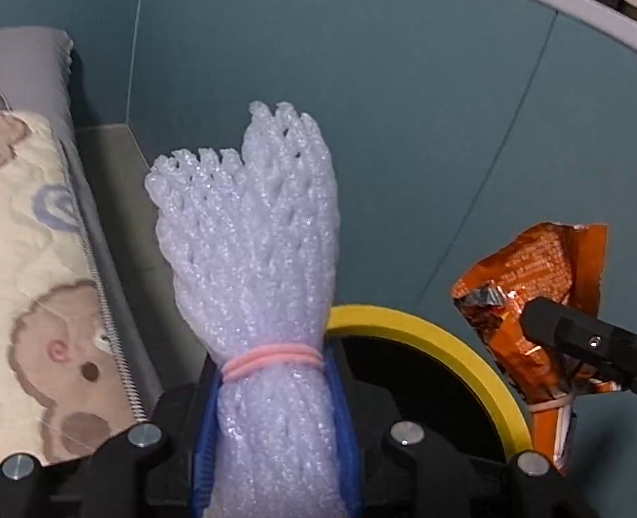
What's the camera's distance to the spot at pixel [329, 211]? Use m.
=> Approximately 0.110 meters.
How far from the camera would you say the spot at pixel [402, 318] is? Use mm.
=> Somewhere near 397 millimeters.
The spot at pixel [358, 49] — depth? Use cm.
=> Roughly 53.0 centimeters from the viewpoint.
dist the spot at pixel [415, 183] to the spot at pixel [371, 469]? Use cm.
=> It's about 46.8 centimeters.
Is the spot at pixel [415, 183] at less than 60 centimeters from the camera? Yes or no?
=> yes
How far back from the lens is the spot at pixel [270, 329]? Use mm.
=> I'd estimate 97 millimeters.
